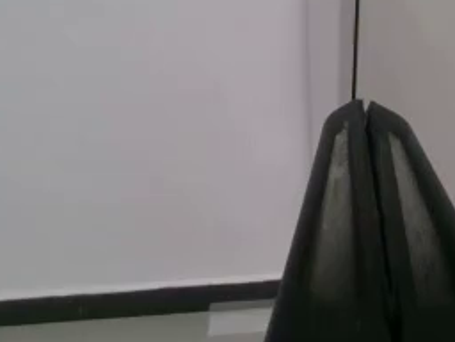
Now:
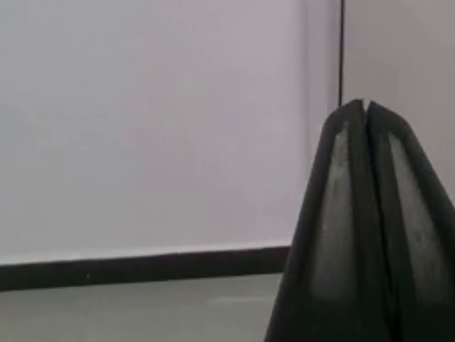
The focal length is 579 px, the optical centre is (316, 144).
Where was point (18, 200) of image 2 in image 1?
[4, 236]
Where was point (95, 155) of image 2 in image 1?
[84, 191]
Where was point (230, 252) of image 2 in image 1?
[229, 286]
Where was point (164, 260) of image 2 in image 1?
[160, 296]
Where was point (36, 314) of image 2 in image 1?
out of view
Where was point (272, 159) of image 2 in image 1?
[274, 193]
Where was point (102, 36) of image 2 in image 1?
[90, 68]
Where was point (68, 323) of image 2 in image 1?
out of view
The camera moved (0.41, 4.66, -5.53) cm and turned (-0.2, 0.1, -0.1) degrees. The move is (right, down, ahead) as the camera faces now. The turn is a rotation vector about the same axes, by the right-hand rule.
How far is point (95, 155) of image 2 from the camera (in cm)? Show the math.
Same point in image 1: (84, 191)
Lens distortion: small
With the camera's turn undone = (84, 191) rotated by (0.2, -0.1, 0.1) degrees = (83, 189)
Parallax in y = 189 - 155 = 34 px
Pixels from centre = 189 - 144 = 45 px
Depth = (focal length * move down - pixels from centre * move ahead) / parallax = (579 * 4.66 - 45 * (-5.53)) / 34 = (2698.14 - (-248.85)) / 34 = 2946.99 / 34 = 86.7 cm
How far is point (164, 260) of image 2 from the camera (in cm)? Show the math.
Same point in image 1: (160, 296)
Lens distortion: small
With the camera's turn undone = (160, 296) rotated by (0.2, -0.1, 0.1) degrees = (159, 294)
Parallax in y = 294 - 260 = 34 px
Pixels from centre = 294 - 144 = 150 px
Depth = (focal length * move down - pixels from centre * move ahead) / parallax = (579 * 4.66 - 150 * (-5.53)) / 34 = (2698.14 - (-829.5)) / 34 = 3527.64 / 34 = 103.8 cm
